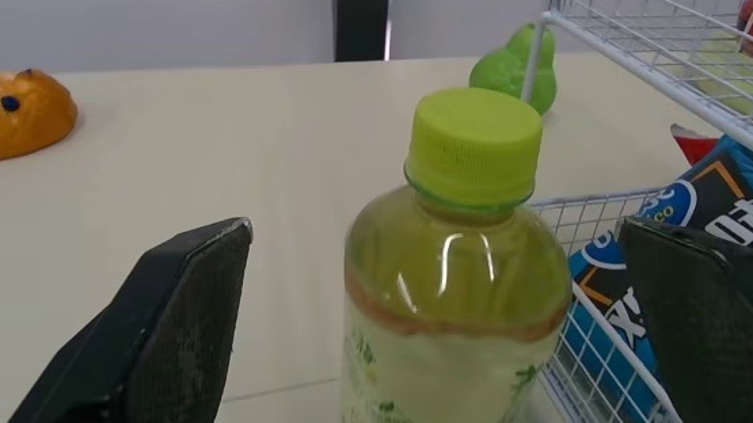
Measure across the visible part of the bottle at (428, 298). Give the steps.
Physical size ≈ 5.8 cm
Opposite edges: (347, 295), (569, 304)
Size in the image = √((569 - 347)² + (304 - 295)²) = 222 px
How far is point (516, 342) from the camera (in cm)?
13.2
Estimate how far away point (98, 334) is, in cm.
6.2
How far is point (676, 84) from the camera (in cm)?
16.8
